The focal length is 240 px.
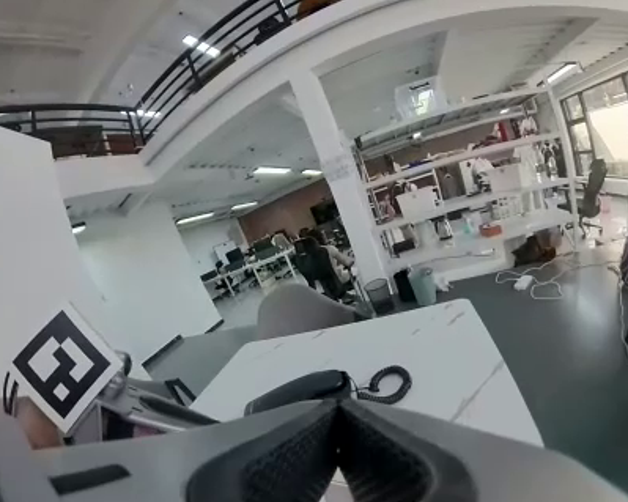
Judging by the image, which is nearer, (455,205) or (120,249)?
(455,205)

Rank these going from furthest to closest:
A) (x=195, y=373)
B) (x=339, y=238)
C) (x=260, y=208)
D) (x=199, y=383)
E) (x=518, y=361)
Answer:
(x=339, y=238) → (x=260, y=208) → (x=195, y=373) → (x=199, y=383) → (x=518, y=361)

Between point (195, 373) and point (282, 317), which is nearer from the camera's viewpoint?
point (282, 317)

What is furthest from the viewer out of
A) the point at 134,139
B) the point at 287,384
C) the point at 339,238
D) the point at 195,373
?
the point at 339,238

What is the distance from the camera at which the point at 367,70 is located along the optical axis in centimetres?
267.5

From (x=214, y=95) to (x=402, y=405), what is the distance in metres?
2.983

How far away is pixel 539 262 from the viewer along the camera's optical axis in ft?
5.616

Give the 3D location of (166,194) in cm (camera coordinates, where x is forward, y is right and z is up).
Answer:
(441.1, -294.2, 118.2)

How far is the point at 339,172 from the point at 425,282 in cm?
124.8

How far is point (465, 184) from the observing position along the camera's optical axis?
588.6 cm

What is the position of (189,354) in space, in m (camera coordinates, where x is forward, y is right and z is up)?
(3.160, -1.901, -1.498)

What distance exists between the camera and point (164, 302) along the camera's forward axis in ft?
12.827

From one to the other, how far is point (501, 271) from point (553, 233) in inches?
29.68

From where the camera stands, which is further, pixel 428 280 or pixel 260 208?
pixel 260 208

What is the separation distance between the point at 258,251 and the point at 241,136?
9.613 feet

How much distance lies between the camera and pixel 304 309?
1058 mm

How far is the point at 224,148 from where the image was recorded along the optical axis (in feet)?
12.066

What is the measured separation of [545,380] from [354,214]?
1895 mm

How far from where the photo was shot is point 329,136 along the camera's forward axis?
6.958 feet

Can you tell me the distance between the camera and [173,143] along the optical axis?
8.894 feet

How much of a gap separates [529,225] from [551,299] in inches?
33.83

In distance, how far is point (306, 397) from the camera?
337 millimetres

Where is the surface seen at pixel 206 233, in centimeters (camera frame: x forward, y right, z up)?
(565.9, -261.6, 46.2)
